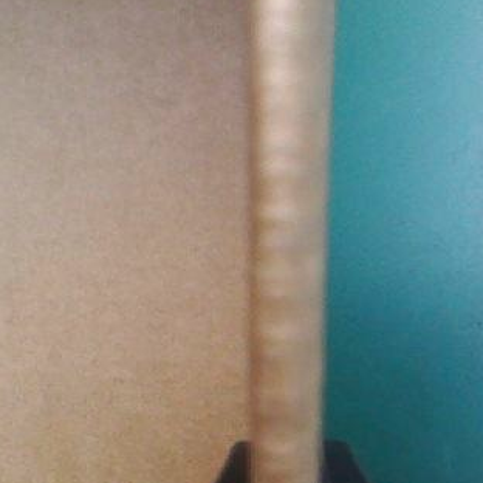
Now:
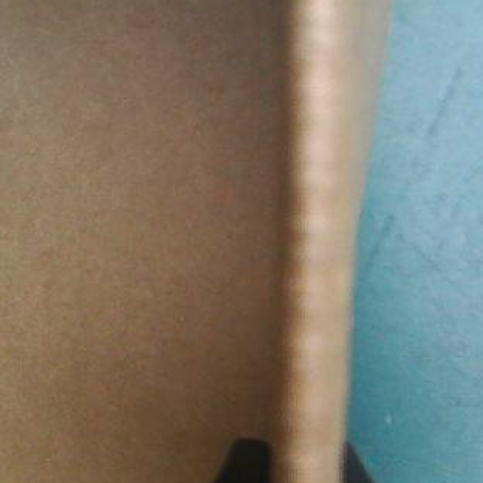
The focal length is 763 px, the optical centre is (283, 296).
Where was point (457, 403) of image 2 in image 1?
out of view
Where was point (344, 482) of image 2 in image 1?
on the gripper
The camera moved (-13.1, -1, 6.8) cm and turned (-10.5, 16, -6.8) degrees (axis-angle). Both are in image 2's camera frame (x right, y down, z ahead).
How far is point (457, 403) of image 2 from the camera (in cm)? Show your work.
In image 1: out of view, so can't triangulate
Depth by eye ≈ 25.4 cm
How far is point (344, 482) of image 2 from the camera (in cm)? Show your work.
In image 1: it moves with the camera, so can't triangulate
Depth by eye ≈ 10.4 cm
